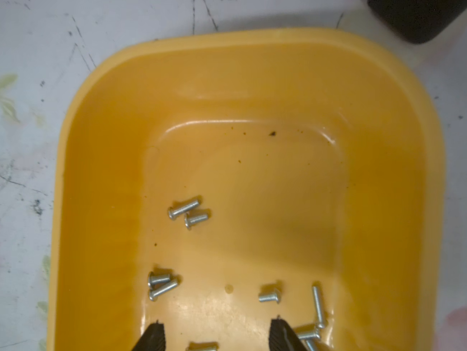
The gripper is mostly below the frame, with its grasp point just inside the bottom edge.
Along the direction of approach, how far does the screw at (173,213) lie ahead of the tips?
3.3 inches.
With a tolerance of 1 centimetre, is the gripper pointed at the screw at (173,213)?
No.
